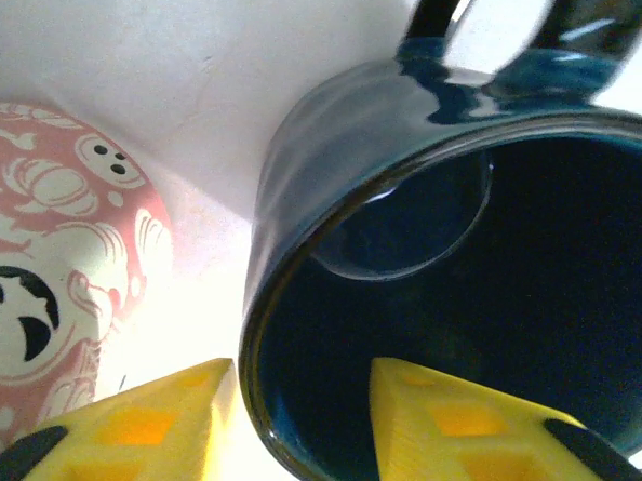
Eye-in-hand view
[request] How far left or right should I steer the arm to line up with the mug near (x=449, y=226)?
[reply] right by 49 millimeters
[request] Depth reading at the mug near (x=449, y=226)?
[reply] 142 millimeters
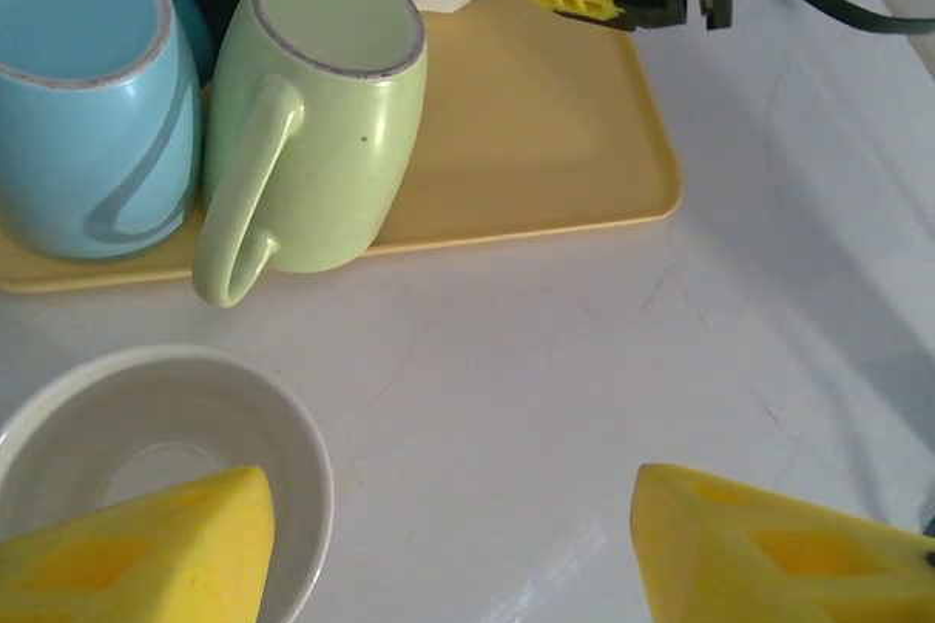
[request] How far left or right should I steer the arm to line up with the mug near (x=323, y=59)?
[reply] left by 39 millimeters
[request] Depth reading at the mug near (x=323, y=59)?
[reply] 184 millimeters
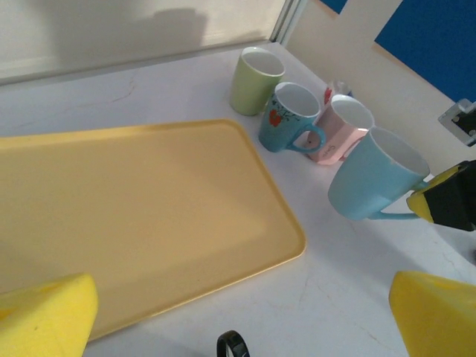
[request] How far left or right should I steer the arm to line up with the light-blue mug near (x=384, y=167)?
[reply] right by 157 millimeters
[request] Depth reading at the light-blue mug near (x=384, y=167)?
[reply] 320 millimeters
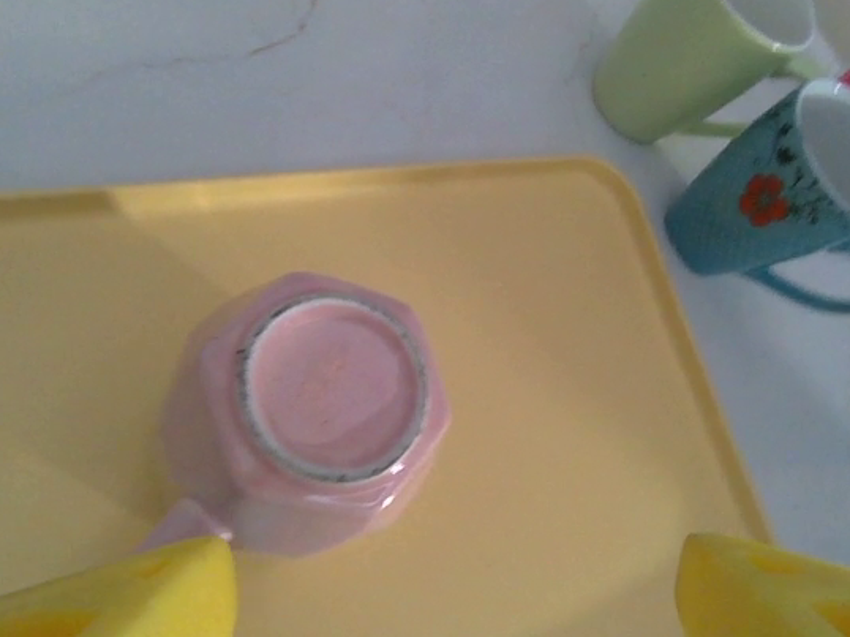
[request] How far left or right should I steer the arm to line up with the teal flowered mug?
[reply] right by 170 millimeters
[request] Depth reading at the teal flowered mug?
[reply] 294 millimeters
